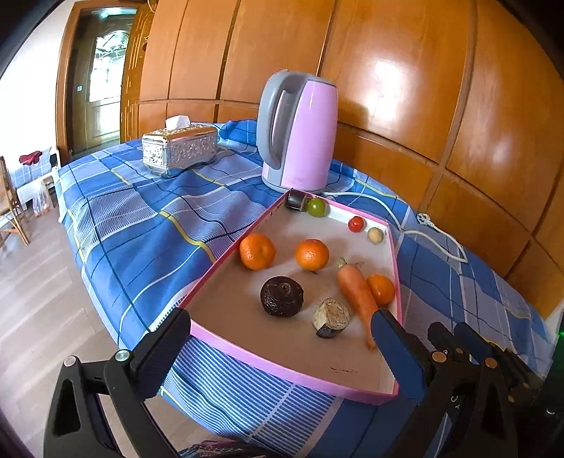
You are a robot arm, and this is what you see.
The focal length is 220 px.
**With equal real widths, which would appear narrower in the image: the pink kettle at (300, 134) or the dark wrinkled round fruit at (282, 295)?**
The pink kettle.

**With 12 o'clock as straight ahead, which is closer to the direction of the pale small fruit at (374, 235) for a viewer at the camera looking where it looks: 9 o'clock or 3 o'clock?**
3 o'clock.

**In a depth visualization where nearer surfaces are drawn brighter, which would appear brighter, the dark wrinkled round fruit at (282, 295) or the pale small fruit at (374, 235)?**
The dark wrinkled round fruit.

